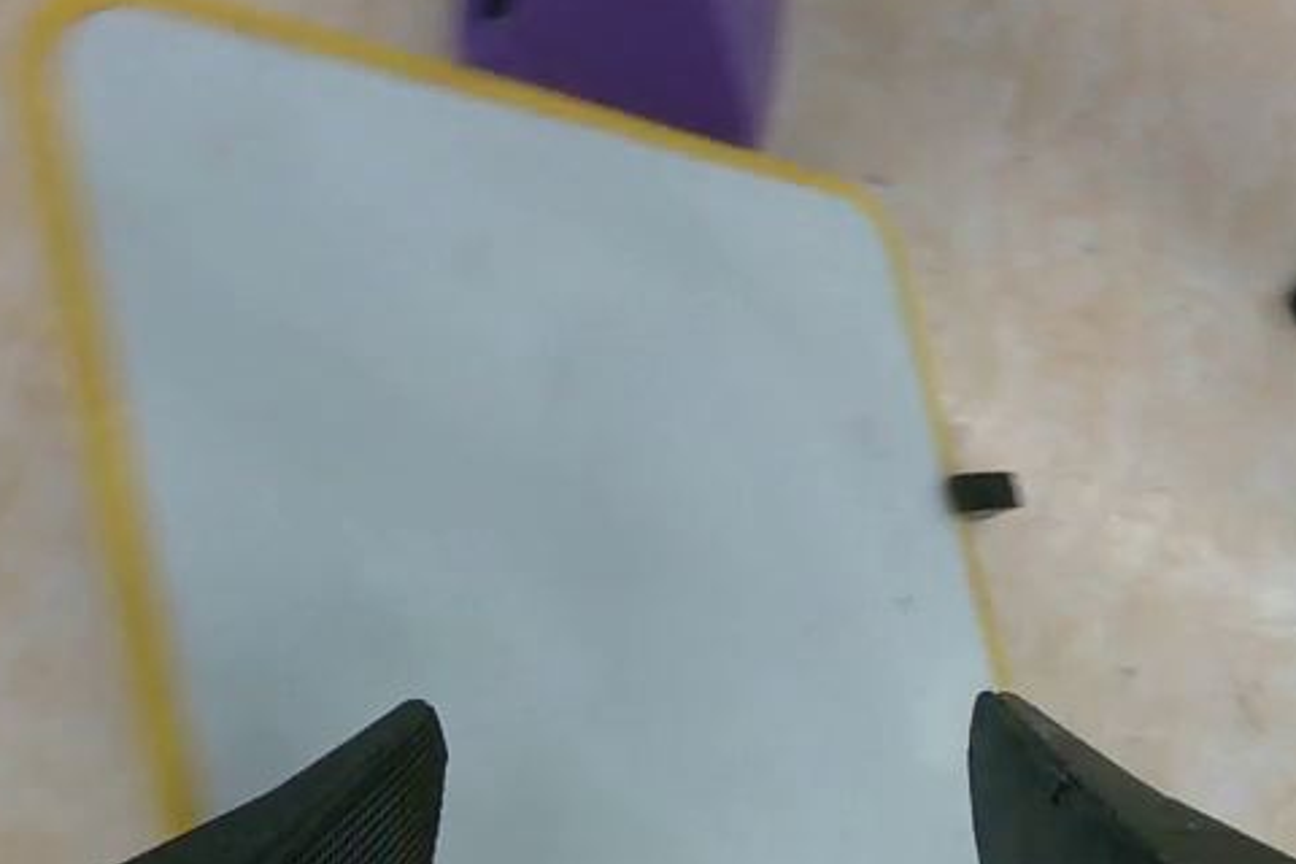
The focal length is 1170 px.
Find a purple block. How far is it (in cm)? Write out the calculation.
Position in the image: (614, 12)
Endpoints: (460, 35), (776, 35)
Apparent size = 776 - 460 = 316 px
Actual size ~ 9.7 cm
Depth = focal length * actual size / apparent size = 1170 * 9.7 / 316 = 35.9 cm
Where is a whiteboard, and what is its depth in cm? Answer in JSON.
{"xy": [500, 336], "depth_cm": 24.8}
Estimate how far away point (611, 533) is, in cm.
26.0
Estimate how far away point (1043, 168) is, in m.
0.432
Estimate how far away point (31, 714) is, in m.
0.400
